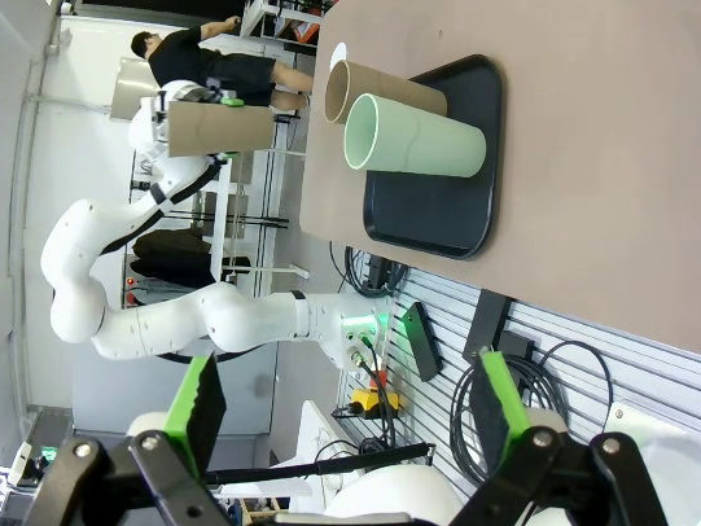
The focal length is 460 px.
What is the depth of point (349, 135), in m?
0.555
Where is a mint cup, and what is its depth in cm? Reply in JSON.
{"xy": [391, 135], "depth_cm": 48.1}
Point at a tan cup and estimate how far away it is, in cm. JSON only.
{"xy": [351, 79], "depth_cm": 55.6}
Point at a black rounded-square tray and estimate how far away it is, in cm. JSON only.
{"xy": [441, 215], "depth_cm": 62.6}
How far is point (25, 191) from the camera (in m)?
3.740
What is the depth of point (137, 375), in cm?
396.9
